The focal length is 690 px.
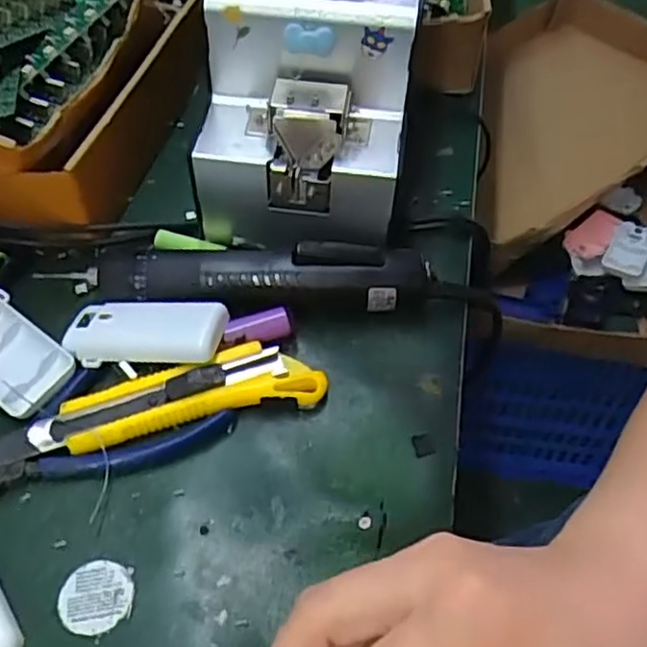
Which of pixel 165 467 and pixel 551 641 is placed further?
pixel 165 467

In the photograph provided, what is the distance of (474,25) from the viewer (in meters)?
0.522

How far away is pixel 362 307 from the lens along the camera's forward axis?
0.420 meters

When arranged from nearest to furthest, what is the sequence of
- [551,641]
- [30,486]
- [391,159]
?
1. [551,641]
2. [30,486]
3. [391,159]

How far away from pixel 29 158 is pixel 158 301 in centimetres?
11.7

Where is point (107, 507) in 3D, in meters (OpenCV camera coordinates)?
(-0.111, 0.094, 0.352)

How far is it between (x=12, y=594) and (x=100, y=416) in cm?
9.3

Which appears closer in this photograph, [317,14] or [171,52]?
[317,14]

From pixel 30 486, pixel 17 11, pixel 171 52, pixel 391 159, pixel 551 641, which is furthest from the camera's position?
pixel 171 52

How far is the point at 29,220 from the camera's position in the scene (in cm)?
44.0

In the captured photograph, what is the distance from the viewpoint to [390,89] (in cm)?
40.6

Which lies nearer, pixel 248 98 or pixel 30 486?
pixel 30 486

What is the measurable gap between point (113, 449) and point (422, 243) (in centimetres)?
23.9

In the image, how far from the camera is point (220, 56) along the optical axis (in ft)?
1.325

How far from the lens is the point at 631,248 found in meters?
0.865

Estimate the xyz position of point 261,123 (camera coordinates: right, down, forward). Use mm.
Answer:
(-38, -120, 409)

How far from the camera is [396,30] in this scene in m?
0.379

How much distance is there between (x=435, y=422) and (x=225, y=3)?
0.262 metres

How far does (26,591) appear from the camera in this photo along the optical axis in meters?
0.325

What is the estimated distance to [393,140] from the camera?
41.2cm

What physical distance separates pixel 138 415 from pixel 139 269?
89 mm

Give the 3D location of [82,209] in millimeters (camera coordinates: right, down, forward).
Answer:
(-153, -72, 429)

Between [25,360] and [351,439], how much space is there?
18.9 centimetres
